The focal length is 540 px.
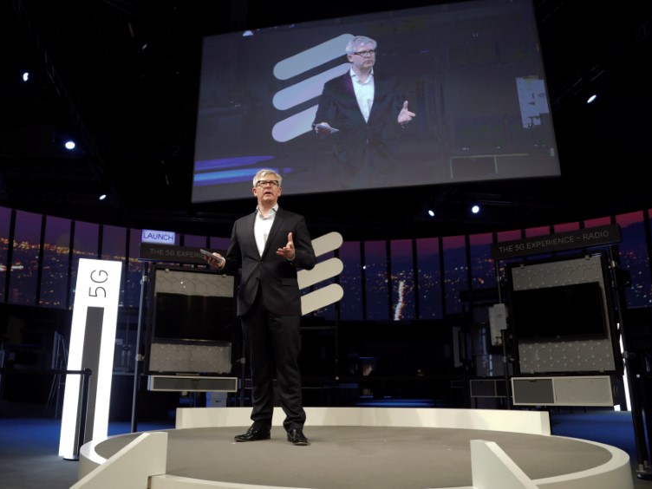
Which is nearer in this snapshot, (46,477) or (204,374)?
(46,477)

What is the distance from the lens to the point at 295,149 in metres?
5.91

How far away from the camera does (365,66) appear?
19.7 feet

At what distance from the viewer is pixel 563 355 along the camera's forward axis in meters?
3.83

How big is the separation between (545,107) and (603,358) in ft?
9.16

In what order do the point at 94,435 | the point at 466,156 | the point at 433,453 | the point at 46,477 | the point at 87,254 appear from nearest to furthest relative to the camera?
the point at 433,453 < the point at 46,477 < the point at 94,435 < the point at 466,156 < the point at 87,254

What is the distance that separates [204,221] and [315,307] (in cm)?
863

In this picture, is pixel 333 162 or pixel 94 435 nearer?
pixel 94 435

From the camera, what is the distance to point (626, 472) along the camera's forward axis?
5.37 feet

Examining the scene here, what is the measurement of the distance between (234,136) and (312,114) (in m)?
0.91

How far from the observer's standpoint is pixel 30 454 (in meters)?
4.34

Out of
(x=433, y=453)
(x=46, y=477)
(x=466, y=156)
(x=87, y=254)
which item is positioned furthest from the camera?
(x=87, y=254)

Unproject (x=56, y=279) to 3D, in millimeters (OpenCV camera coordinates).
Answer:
(-6912, 900, 14008)

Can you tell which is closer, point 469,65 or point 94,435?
point 94,435

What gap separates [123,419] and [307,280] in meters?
4.33

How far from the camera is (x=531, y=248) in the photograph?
13.1ft

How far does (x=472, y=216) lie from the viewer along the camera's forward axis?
13522 mm

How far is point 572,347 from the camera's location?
149 inches

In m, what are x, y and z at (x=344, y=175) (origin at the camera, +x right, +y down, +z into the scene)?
(0.20, -0.73, 5.76)

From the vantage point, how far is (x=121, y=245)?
49.0ft

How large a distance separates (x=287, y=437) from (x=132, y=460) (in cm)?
113

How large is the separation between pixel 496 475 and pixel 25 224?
48.4 feet

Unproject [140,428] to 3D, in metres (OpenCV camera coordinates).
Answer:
(-2.16, 2.14, 6.31)
